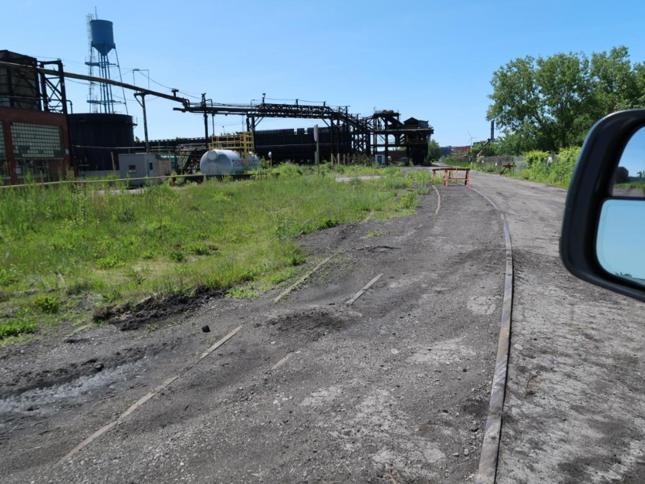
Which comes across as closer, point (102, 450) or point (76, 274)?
point (102, 450)

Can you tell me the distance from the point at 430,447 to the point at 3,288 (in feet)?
23.4

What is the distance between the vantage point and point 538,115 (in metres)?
49.2

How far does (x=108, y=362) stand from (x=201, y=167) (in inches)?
1222

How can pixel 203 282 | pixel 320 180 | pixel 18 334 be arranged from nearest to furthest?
pixel 18 334 → pixel 203 282 → pixel 320 180

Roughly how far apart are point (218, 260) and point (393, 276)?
3825mm

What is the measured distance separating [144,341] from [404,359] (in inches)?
117

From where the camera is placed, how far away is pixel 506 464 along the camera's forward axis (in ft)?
9.23

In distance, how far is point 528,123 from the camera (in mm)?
49458

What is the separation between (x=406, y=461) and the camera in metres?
2.91

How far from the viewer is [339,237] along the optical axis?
11437 millimetres

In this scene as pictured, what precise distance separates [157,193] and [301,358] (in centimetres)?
1299

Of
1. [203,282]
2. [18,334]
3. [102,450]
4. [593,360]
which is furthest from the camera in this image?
[203,282]

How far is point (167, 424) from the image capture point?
3.48 metres

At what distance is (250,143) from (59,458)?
4443 centimetres

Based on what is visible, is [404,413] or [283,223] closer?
[404,413]

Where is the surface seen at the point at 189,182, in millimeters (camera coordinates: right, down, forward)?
(-7102, -3175, 24456)

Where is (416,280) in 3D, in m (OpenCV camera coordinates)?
(1.49, 0.62, 7.28)

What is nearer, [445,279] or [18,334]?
[18,334]

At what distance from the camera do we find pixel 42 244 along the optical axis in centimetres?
975

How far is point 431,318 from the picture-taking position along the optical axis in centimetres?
554

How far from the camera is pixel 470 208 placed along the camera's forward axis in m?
16.1

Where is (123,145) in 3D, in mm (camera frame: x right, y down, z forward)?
(-20438, -9911, 47040)
